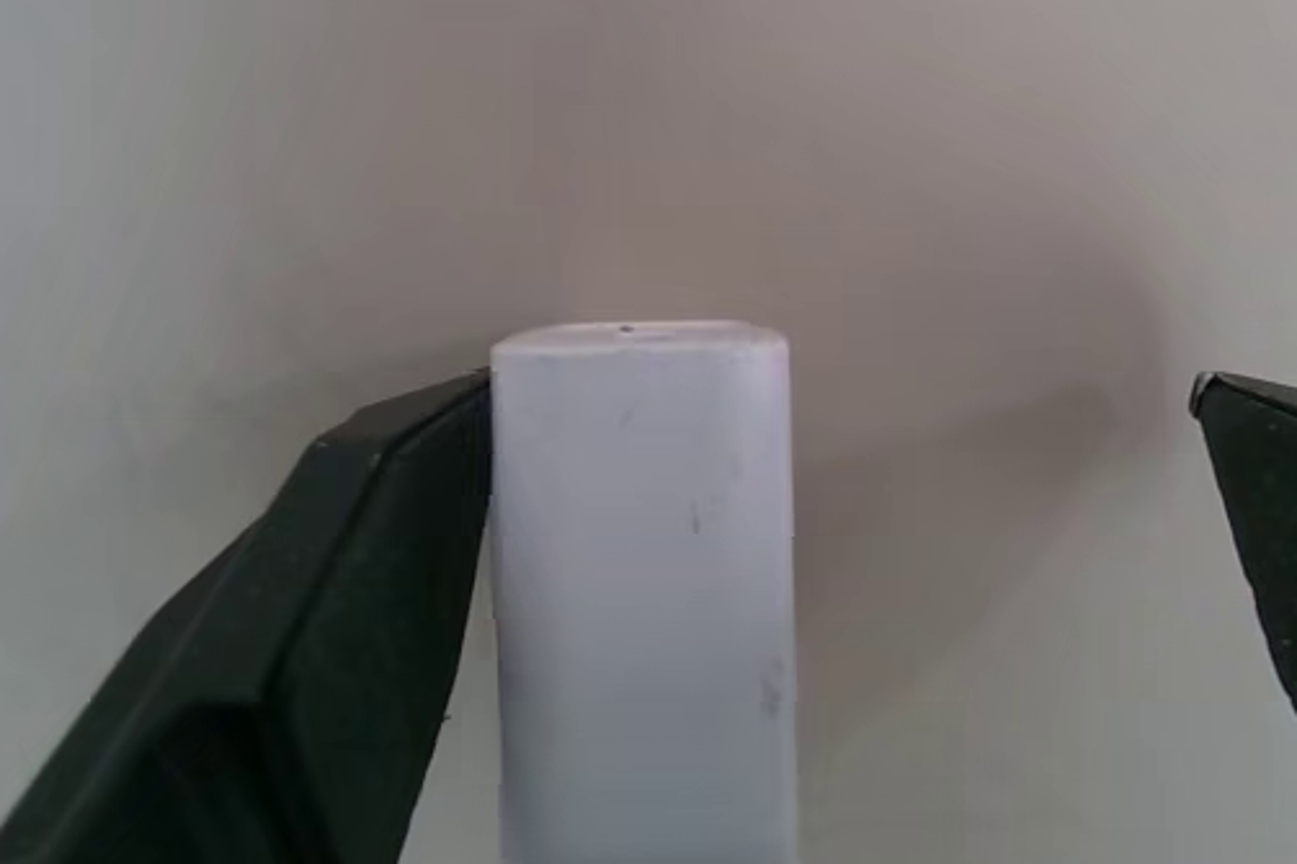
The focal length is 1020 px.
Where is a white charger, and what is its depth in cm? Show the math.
Location: (645, 615)
Edges: (499, 636), (796, 633)
Size in the image = √((796 − 499)² + (636 − 633)²) = 297 px
Physical size ≈ 2.4 cm
Depth = focal length × physical size / size in the image = 1020 × 2.4 / 297 = 8.2 cm
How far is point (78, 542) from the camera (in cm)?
10.2
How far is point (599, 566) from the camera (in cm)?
7.9
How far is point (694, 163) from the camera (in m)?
0.107
